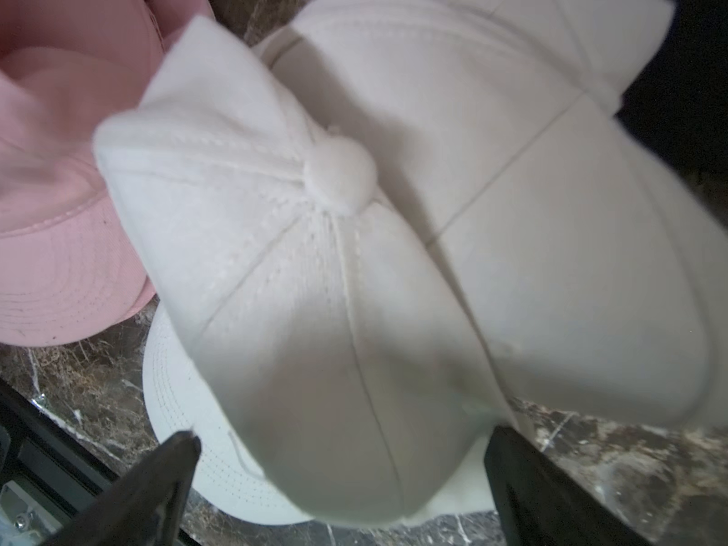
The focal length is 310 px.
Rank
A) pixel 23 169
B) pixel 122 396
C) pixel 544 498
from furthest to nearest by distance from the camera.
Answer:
pixel 122 396 > pixel 23 169 > pixel 544 498

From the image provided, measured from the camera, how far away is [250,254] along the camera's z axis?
7.0 centimetres

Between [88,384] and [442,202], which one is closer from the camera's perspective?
[442,202]

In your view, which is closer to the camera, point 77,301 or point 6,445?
point 77,301

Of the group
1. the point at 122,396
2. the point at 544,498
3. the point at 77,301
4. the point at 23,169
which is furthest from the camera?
the point at 122,396

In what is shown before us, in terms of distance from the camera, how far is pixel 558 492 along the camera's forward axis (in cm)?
7.1

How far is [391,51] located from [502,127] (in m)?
0.035

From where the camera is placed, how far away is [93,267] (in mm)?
153

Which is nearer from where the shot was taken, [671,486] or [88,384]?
[671,486]

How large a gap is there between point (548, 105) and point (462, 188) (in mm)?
34

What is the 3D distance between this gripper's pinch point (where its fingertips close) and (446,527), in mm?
135

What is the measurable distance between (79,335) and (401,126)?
0.217 metres

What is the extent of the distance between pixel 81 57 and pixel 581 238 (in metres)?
0.175

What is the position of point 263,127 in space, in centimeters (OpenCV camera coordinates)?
(-2.4, -3.2, 7.0)

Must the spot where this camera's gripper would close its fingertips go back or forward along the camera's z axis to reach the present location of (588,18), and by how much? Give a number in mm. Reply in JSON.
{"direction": "forward", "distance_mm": 18}

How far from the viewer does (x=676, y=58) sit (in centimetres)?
13.7

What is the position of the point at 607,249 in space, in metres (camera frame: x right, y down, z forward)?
(0.059, -0.005, 0.079)

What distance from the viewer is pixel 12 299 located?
151 millimetres

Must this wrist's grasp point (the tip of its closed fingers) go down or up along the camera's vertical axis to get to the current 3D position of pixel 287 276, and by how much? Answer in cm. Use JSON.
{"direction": "up", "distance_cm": 4.9}

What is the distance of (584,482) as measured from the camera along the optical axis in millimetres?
171

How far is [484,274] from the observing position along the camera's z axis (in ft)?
0.251

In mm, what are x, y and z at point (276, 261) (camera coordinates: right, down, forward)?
(-21, -2, 71)

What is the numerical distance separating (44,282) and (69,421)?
14.2cm

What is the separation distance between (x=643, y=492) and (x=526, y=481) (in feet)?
0.481

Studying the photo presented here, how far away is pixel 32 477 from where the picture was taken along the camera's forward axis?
0.756ft

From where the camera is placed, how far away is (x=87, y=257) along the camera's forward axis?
0.149 m

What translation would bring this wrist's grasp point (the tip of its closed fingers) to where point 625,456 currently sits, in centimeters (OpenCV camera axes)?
(14.1, 3.9, 7.3)
